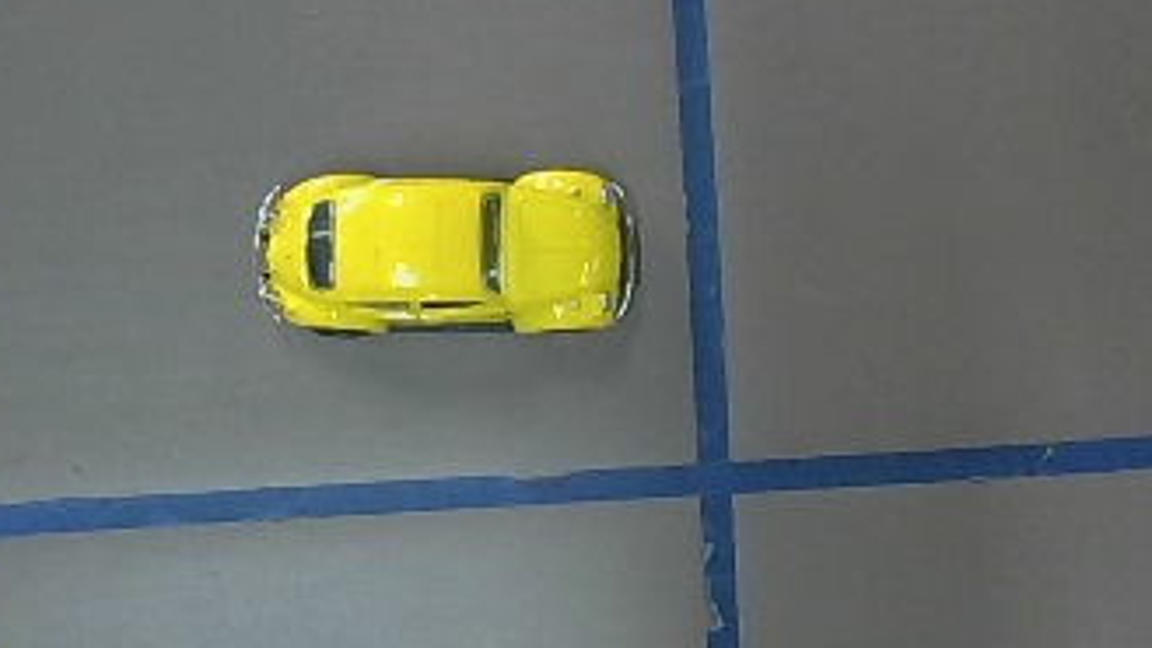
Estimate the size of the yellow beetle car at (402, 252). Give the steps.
Real span ≈ 11.1 cm
Opposite edges: (260, 255), (635, 249)
Apparent span = √((635 - 260)² + (255 - 249)²) = 375 px
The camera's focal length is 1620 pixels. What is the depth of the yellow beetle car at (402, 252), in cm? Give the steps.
Depth = focal length × real span / apparent span = 1620 × 11.1 / 375 = 48.0 cm
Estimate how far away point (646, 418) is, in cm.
50.2
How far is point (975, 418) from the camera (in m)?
0.496
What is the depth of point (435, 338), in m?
0.505
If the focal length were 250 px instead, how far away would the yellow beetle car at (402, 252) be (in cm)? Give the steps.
Depth = focal length × real span / apparent span = 250 × 11.1 / 375 = 7.4 cm
